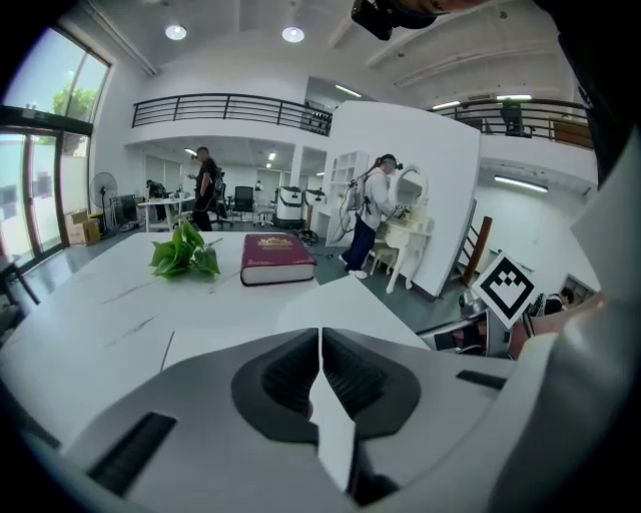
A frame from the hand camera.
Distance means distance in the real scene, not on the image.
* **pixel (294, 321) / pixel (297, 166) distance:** 4.77 meters
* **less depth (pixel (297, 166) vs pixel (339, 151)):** Pixel (339, 151)
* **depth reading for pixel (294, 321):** 0.23 meters
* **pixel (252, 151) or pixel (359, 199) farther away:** Pixel (252, 151)
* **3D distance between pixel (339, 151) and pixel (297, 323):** 4.34 meters
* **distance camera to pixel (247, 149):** 4.40 meters
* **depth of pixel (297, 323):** 0.22 meters
